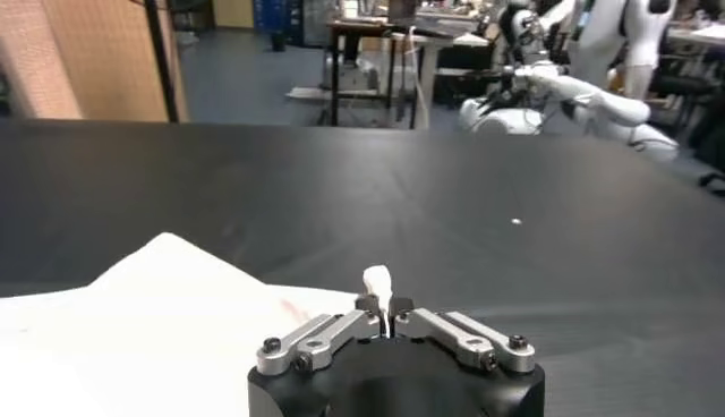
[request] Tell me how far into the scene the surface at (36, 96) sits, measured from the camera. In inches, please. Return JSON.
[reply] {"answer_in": 34.5}
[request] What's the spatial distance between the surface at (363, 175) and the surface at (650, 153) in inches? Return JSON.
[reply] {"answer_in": 66.6}
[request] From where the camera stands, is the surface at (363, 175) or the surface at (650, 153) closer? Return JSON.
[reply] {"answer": "surface at (363, 175)"}
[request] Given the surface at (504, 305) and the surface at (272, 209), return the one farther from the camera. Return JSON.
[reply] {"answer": "surface at (272, 209)"}
